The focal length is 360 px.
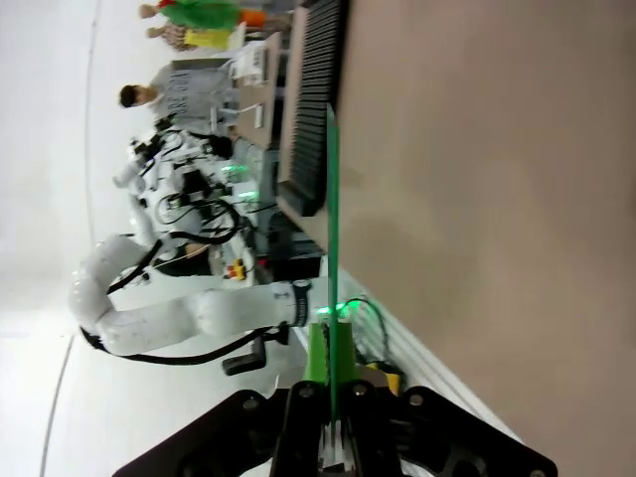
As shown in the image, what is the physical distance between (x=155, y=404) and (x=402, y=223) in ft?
10.372

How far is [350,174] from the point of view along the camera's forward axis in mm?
607

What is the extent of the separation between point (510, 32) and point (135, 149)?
166.4cm

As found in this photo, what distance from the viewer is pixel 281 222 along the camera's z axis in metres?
2.105

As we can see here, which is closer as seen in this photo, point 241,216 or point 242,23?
point 241,216

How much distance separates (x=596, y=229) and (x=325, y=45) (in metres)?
0.582

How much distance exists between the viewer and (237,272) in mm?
2143

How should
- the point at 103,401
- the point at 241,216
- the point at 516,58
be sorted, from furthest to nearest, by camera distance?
the point at 103,401, the point at 241,216, the point at 516,58

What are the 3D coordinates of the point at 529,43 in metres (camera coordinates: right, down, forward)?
(0.196, -0.191, 0.254)

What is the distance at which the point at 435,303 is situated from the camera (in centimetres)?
41.4

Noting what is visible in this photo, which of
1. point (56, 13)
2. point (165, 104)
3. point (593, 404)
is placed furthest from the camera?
point (56, 13)

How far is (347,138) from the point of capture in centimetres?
61.1

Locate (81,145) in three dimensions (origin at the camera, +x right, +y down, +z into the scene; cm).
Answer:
(-332.4, -142.9, 408.3)

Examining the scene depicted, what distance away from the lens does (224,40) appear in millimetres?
3845

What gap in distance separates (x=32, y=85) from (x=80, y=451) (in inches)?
179.92

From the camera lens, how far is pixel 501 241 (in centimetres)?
31.8

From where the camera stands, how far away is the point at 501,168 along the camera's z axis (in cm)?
31.1

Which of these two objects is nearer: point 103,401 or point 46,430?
point 46,430

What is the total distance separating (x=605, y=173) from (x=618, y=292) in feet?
0.300

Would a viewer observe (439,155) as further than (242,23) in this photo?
No

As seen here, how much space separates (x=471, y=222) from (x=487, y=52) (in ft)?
0.604

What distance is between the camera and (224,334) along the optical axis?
809 millimetres

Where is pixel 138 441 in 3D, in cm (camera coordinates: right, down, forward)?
(-149.4, 160.2, 237.9)
